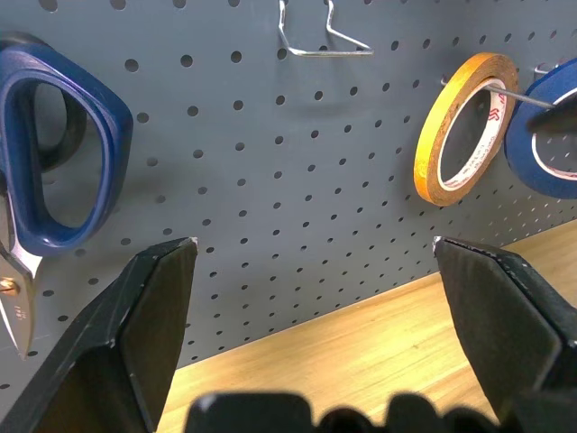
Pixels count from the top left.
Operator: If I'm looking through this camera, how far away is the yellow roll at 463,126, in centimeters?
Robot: about 27.2 cm
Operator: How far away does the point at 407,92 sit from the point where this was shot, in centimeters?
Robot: about 23.4 cm
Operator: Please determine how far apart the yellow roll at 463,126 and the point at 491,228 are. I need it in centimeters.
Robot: about 17.7 cm
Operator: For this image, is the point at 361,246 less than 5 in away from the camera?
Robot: no
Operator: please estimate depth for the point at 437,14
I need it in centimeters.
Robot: about 20.9 cm
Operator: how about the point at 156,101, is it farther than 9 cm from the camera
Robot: yes
